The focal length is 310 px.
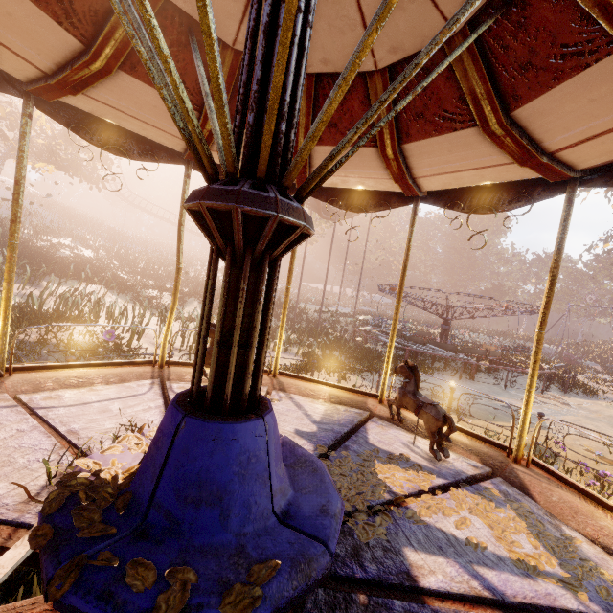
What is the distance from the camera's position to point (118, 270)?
2420cm

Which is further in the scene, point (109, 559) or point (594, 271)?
point (594, 271)

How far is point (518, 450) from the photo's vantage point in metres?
3.69

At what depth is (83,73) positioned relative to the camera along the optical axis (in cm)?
288

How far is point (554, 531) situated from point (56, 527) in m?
3.68

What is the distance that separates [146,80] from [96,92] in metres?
0.67

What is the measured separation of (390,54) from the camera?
2.70 m

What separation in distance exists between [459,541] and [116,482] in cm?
254

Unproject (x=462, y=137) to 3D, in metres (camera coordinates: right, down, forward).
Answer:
(1.55, -1.69, 3.06)

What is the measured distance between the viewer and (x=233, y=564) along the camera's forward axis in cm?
134

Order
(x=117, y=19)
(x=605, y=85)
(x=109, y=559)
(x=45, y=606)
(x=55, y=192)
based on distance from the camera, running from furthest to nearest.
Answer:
(x=55, y=192) → (x=117, y=19) → (x=605, y=85) → (x=45, y=606) → (x=109, y=559)

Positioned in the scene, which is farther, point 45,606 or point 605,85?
point 605,85

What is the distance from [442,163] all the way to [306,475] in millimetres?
3556

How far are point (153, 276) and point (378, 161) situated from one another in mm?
28284

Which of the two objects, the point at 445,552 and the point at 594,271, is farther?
the point at 594,271

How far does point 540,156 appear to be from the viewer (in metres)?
2.97

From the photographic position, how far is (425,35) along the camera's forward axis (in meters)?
2.47

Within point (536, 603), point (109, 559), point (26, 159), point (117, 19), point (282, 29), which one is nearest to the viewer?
point (282, 29)

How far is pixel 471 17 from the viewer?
223cm

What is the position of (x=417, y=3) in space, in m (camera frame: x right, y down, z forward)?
(0.82, -2.26, 2.28)

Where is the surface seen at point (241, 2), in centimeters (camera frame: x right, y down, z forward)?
(-53, -250, 252)

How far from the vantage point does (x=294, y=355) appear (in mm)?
14312

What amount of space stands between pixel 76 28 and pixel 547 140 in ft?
13.6
